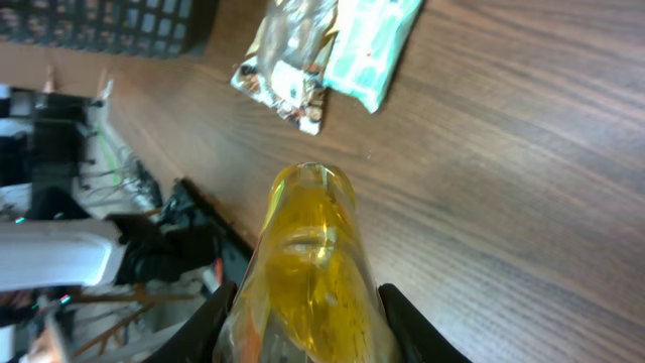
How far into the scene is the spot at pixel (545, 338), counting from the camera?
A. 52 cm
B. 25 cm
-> B
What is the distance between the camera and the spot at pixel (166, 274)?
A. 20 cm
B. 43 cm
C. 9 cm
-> B
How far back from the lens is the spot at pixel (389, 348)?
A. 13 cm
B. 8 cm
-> B
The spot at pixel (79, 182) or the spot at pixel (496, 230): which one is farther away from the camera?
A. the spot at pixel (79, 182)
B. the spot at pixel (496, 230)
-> A
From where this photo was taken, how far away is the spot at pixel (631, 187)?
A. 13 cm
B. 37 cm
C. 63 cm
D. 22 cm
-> D
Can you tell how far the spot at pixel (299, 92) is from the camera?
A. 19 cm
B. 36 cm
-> B
